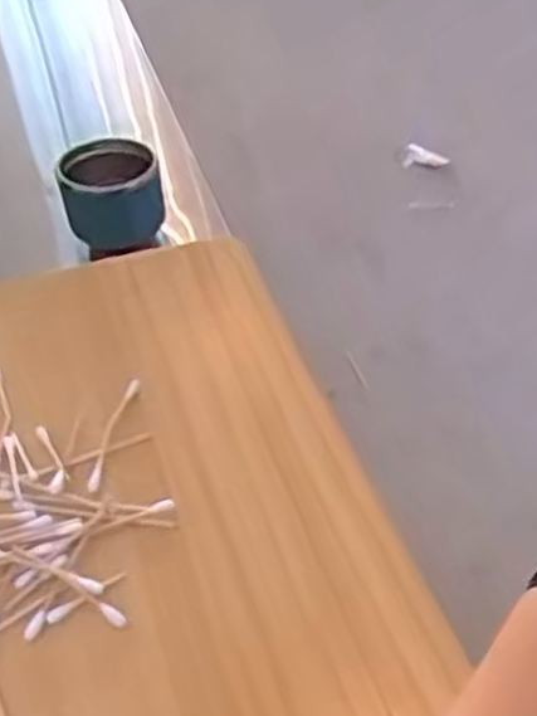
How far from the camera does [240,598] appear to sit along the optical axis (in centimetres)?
39.9

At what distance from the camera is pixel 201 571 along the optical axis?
409 mm

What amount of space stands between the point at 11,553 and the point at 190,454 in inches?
3.64

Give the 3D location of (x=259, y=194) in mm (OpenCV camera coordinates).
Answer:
(-12, -293, 1773)

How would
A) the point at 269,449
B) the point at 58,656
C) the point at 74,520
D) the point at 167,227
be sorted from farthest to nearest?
the point at 167,227 → the point at 269,449 → the point at 74,520 → the point at 58,656

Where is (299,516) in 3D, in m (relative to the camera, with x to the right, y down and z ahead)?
(0.015, 0.072, 0.431)

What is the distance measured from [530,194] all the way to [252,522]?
1.349 metres

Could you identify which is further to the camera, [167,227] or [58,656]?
[167,227]

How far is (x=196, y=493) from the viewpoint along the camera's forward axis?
44.1cm

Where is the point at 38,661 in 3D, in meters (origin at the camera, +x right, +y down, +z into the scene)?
(-0.089, 0.118, 0.379)

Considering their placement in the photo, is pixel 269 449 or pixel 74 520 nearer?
pixel 74 520

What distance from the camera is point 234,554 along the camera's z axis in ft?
1.363

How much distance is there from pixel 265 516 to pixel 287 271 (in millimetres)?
1417

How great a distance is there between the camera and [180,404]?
485 mm

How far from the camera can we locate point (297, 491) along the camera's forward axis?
1.456 ft

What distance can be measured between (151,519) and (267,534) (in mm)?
51

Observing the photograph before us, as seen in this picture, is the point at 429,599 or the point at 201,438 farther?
the point at 201,438

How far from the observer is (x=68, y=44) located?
3.874 feet

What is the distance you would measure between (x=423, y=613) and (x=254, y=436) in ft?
0.420

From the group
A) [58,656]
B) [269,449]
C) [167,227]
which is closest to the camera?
[58,656]

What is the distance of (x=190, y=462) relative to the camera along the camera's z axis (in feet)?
1.494

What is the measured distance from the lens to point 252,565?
0.412m
